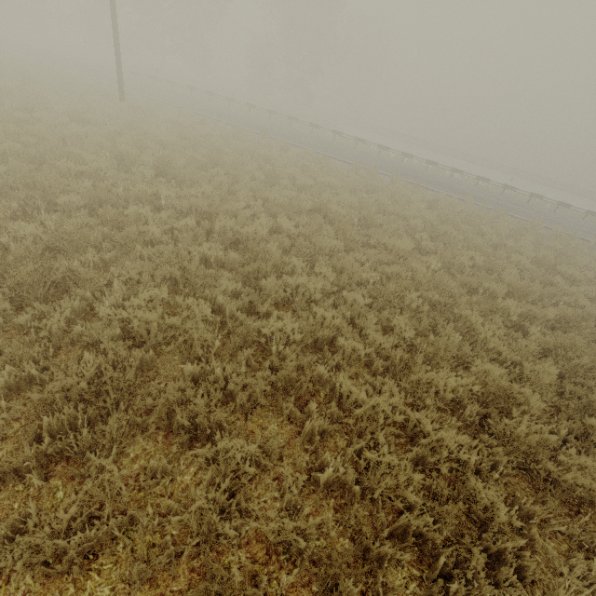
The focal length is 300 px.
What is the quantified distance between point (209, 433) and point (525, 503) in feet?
12.3

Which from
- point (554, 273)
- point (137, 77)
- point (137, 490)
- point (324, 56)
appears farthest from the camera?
point (324, 56)

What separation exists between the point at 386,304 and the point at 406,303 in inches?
15.5

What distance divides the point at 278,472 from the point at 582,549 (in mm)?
3559

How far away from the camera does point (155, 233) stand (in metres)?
6.16

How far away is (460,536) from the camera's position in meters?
3.02

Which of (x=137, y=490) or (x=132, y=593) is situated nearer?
(x=132, y=593)

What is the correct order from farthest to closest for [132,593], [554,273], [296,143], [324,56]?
[324,56] → [296,143] → [554,273] → [132,593]

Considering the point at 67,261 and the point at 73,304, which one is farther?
the point at 67,261

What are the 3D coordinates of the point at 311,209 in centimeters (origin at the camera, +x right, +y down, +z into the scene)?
(45, -295, 989)

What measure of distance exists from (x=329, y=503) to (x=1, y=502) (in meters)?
2.98

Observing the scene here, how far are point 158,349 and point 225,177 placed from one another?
696 centimetres

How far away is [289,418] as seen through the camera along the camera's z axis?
12.6ft

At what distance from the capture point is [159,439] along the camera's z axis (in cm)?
328

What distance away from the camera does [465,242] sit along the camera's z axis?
10273 millimetres

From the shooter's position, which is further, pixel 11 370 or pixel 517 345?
pixel 517 345

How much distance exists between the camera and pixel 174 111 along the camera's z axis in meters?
17.7

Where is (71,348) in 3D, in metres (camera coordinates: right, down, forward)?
(-2.98, 0.67, 3.92)

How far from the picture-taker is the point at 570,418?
4.80 metres

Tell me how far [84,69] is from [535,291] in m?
33.3

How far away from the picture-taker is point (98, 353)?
379cm

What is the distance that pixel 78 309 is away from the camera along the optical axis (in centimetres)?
425
